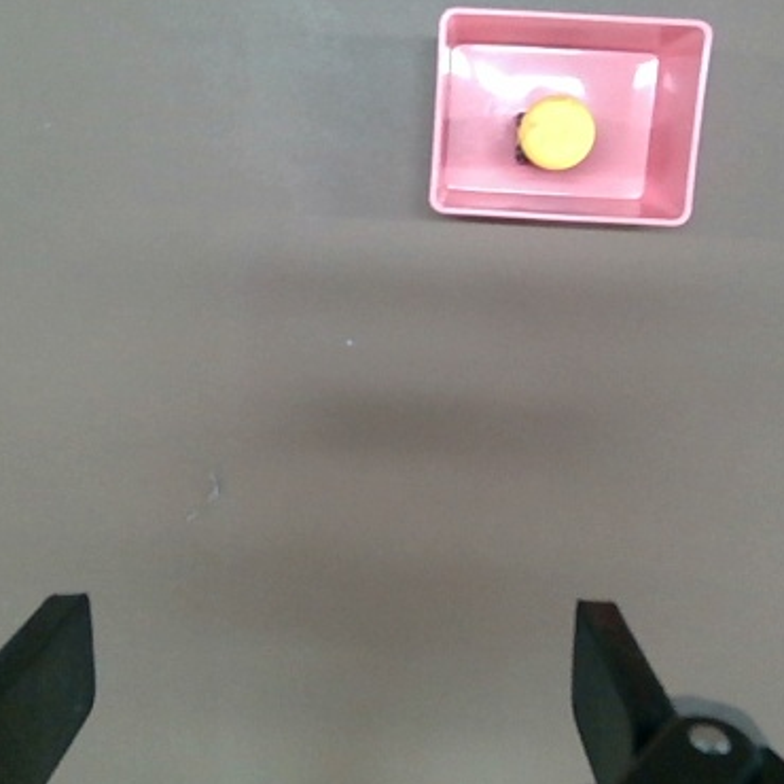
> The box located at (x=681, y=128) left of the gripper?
nope
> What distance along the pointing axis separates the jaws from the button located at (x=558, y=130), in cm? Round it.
28
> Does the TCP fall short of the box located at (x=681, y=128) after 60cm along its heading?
nope
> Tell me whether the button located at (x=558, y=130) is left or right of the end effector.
right
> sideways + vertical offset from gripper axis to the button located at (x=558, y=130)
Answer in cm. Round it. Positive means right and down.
[10, -13]
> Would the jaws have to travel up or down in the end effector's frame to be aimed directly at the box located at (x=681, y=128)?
up
